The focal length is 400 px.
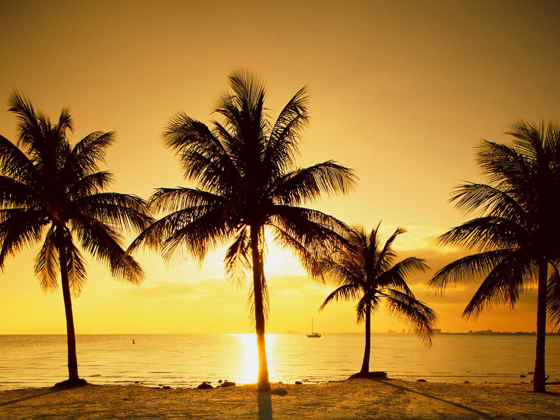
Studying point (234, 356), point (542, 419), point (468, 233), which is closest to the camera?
point (542, 419)

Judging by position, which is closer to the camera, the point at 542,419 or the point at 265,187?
the point at 542,419

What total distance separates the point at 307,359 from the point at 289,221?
4818cm

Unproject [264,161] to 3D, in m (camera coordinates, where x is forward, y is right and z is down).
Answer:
(13.32, -0.52, -1.63)

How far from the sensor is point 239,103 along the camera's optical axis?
44.8 ft

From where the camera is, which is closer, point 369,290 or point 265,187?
point 265,187

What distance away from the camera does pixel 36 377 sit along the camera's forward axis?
30.9 metres

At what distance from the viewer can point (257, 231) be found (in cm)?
1348

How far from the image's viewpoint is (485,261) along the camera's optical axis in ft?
43.4

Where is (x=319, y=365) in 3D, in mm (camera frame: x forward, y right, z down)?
(45500, 4457, 17807)

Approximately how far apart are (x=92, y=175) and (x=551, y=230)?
1526 centimetres

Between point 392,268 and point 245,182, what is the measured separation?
414 inches

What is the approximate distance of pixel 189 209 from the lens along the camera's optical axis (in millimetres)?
13078

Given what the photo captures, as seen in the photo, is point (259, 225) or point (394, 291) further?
point (394, 291)

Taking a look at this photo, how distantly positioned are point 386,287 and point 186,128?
12.2 m

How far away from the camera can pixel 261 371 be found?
12859mm

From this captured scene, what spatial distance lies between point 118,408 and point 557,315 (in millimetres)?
13410

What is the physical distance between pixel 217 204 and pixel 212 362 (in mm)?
42925

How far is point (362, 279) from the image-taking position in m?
19.7

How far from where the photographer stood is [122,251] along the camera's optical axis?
14695mm

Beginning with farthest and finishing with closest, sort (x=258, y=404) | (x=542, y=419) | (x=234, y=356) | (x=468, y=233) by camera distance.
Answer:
(x=234, y=356) > (x=468, y=233) > (x=258, y=404) > (x=542, y=419)

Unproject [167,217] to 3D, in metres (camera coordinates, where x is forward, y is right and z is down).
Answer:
(12.89, -3.65, 0.23)

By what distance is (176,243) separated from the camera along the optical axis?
12.8 m
